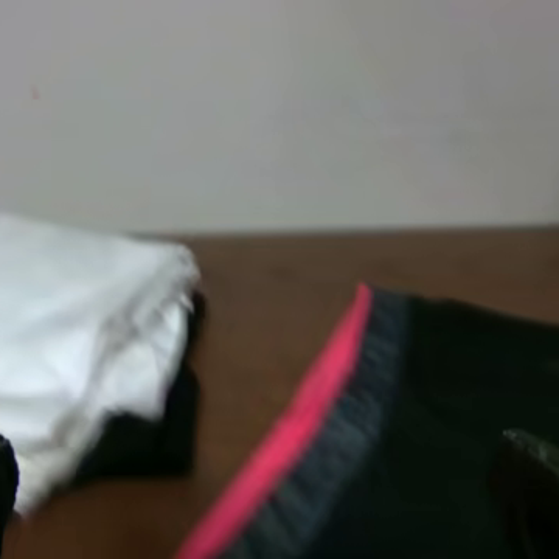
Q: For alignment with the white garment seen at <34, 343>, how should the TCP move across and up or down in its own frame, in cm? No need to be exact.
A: 13cm to the left, 9cm down
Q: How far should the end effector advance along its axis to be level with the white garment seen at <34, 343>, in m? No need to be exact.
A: 0.18m
